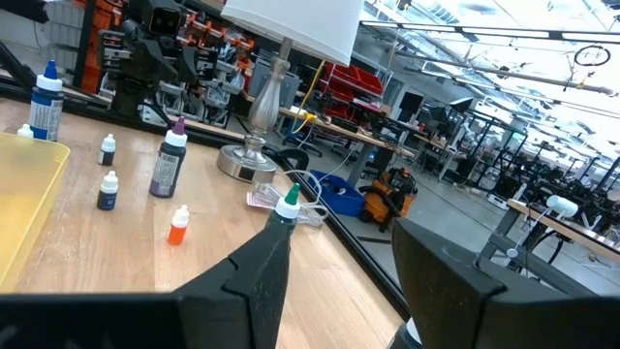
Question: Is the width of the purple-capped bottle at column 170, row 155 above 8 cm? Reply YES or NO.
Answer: NO.

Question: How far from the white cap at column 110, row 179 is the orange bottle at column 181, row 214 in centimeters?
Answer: 9.6 cm.

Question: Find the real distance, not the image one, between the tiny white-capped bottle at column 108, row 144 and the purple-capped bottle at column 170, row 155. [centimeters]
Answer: 11.2 cm.

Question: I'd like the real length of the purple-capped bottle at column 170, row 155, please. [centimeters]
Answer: 11.9 cm.

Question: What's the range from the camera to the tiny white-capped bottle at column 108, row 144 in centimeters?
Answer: 46.1 cm.

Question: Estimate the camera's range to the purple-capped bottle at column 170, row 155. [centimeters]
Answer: 43.1 cm.

